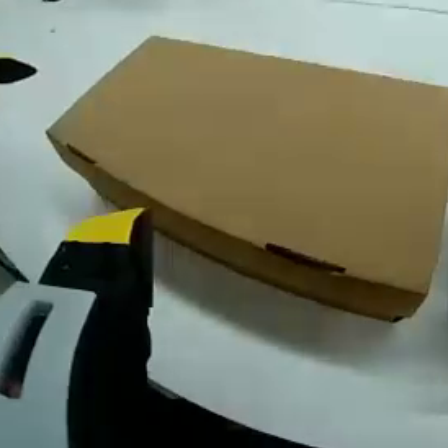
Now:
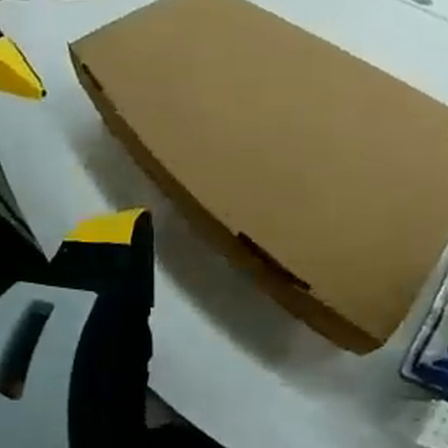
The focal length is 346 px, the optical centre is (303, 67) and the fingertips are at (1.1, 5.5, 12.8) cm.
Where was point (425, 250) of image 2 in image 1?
[431, 211]
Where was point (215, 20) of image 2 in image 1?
[174, 69]
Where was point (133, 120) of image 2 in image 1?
[134, 180]
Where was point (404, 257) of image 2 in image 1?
[416, 221]
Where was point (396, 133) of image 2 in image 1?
[369, 119]
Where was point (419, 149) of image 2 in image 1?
[394, 126]
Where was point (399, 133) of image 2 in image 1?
[372, 118]
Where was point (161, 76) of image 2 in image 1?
[145, 136]
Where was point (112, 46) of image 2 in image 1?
[89, 124]
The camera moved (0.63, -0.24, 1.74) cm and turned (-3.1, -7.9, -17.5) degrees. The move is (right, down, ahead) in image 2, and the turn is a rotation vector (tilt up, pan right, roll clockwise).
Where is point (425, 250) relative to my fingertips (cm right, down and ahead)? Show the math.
Same point in image 1: (431, 211)
Lens distortion: too large to triangulate
Estimated depth ≈ 13.8 cm
Right of the camera ≈ 5.7 cm
Down from the camera ≈ 8.6 cm
Offset = (right, down, depth) − fingertips = (5.7, 8.6, 13.8) − (1.1, 5.5, 12.8) = (4.6, 3.1, 1.0) cm
Between the fingers? no
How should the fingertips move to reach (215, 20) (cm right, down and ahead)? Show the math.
Same point in image 1: (174, 69)
Lens distortion: too large to triangulate
Estimated depth ≈ 27.1 cm
Right of the camera ≈ -7.1 cm
Down from the camera ≈ -3.8 cm
Offset = (right, down, depth) − fingertips = (-7.1, -3.8, 27.1) − (1.1, 5.5, 12.8) = (-8.2, -9.3, 14.3) cm
Between the fingers? no
